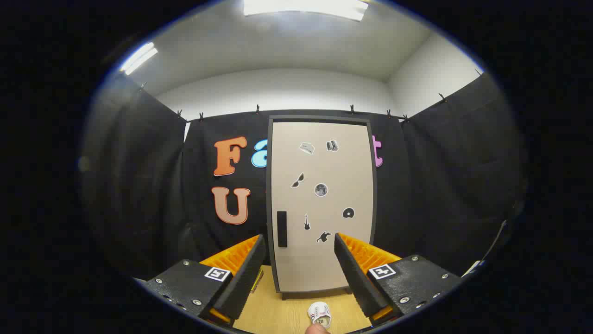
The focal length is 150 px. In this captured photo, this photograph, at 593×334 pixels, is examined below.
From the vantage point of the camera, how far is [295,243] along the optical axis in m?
0.453

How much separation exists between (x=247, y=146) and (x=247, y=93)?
3.389ft

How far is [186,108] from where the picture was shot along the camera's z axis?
1.413 meters

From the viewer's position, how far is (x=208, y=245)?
2.788ft

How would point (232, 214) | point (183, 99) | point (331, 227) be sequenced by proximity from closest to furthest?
point (331, 227), point (232, 214), point (183, 99)

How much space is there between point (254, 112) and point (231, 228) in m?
0.996

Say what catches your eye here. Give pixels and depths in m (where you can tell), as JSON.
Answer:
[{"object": "shoe cabinet", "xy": [321, 204], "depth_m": 0.472}, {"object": "small shoe", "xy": [319, 313]}]

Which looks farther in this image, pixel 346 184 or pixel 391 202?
pixel 391 202

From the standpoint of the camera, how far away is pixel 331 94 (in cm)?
153.9

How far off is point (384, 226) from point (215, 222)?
4.135ft

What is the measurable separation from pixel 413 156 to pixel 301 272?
1.261 m

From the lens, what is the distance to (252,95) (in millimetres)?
1477

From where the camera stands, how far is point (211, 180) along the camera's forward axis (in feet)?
3.088

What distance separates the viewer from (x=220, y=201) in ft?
3.002

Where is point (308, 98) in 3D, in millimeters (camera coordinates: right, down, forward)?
(91, -959, 1511)

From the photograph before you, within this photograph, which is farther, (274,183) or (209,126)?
(209,126)

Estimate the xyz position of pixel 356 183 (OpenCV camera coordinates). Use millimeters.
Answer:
(187, 41, 484)

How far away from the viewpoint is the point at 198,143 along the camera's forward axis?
0.981m
